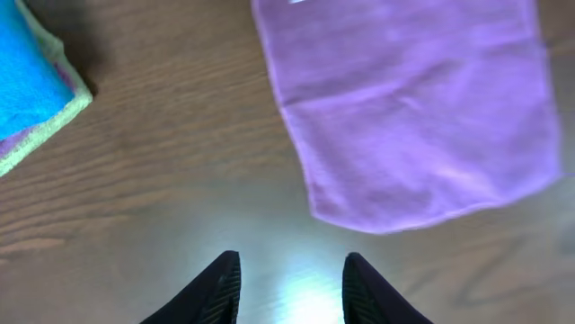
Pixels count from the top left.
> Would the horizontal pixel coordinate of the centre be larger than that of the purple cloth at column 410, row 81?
No.
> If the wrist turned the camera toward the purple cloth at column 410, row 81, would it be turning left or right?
Right.
